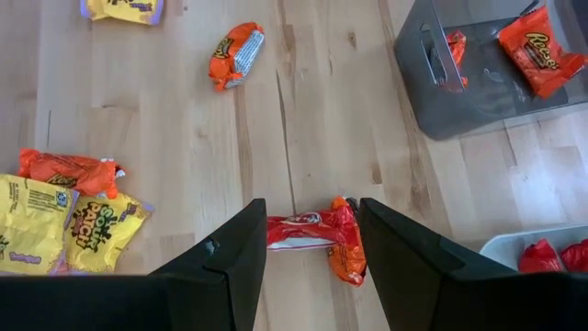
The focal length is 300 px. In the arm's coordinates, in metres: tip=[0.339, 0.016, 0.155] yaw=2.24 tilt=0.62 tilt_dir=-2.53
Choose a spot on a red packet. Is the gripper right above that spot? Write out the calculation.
Red packet: pixel (308, 231)
Going straight down, the gripper lands at: (298, 229)
Error right in the image ~ 0.008 m
Error up in the image ~ -0.001 m
Image right, in the arm's axes = (cos(yaw), sin(yaw)) = (cos(2.24), sin(2.24)) = (-0.620, 0.784)
Image up, in the arm's axes = (-sin(yaw), cos(yaw)) = (-0.784, -0.620)
Move = error right * image right + error up * image up = 0.008 * (-0.620, 0.784) + (-0.001) * (-0.784, -0.620) = (-0.004, 0.007) m
Target = tip + move = (0.339, 0.016) + (-0.004, 0.007) = (0.335, 0.023) m
Length of the move = sqrt((-0.004)**2 + 0.007**2) = 0.008 m
Lined up (within 0.02 m)? 0.008 < 0.02, so yes
